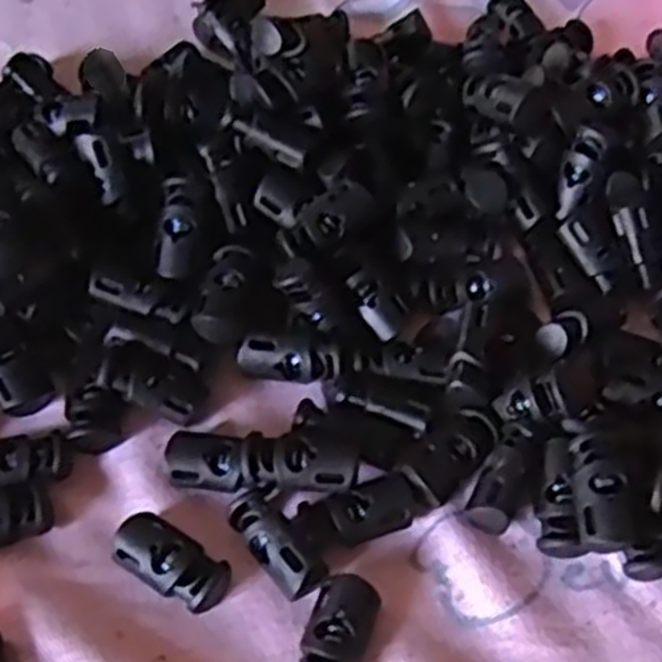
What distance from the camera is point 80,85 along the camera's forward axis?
0.33 meters

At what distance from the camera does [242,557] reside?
0.23 meters

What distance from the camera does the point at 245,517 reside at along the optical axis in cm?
22.5

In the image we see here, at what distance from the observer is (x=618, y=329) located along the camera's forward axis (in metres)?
0.26

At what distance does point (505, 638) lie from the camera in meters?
0.21

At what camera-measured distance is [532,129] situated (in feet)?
0.90

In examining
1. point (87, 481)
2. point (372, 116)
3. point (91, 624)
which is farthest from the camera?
point (372, 116)

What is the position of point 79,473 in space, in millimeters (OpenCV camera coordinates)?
(-64, 36, 242)

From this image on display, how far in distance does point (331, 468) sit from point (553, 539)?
0.181 feet

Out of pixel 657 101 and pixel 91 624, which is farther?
pixel 657 101

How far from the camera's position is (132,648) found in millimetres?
210

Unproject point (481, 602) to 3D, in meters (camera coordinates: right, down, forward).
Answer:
(0.035, 0.063, 0.220)

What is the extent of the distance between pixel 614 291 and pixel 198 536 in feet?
0.43

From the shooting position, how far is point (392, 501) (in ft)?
0.75

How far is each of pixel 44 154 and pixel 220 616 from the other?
0.430 ft

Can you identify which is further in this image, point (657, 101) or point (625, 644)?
point (657, 101)

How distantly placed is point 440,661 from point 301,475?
0.173ft

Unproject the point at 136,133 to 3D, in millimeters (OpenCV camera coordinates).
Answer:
(-54, -54, 268)

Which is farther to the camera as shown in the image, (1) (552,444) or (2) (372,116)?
(2) (372,116)

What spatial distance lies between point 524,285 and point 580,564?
81mm

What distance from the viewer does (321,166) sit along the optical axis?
271mm

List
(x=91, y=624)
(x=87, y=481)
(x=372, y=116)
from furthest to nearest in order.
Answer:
(x=372, y=116) → (x=87, y=481) → (x=91, y=624)

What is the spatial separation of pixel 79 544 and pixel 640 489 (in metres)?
0.13
